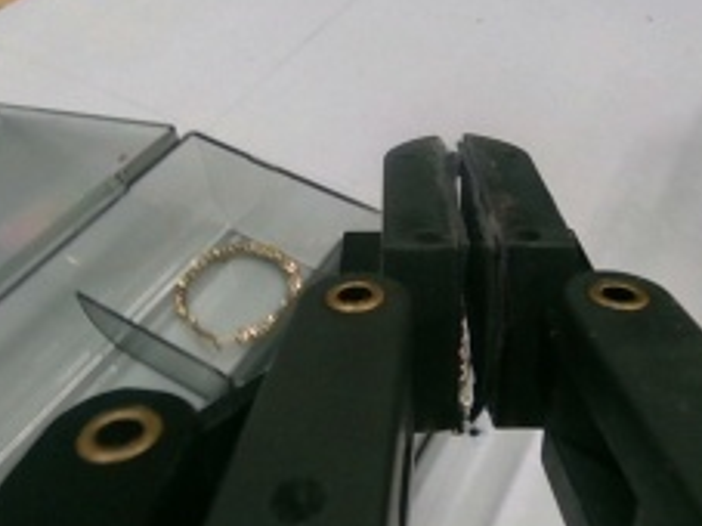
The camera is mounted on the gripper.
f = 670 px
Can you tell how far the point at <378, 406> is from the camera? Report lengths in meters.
approximately 0.062 m

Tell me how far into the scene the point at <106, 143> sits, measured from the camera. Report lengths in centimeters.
approximately 29.3 cm

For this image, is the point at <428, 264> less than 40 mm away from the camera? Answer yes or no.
no

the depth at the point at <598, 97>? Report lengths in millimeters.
approximately 308 mm

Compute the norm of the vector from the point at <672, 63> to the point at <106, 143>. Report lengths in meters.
approximately 0.274 m

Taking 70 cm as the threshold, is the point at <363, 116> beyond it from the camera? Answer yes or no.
no

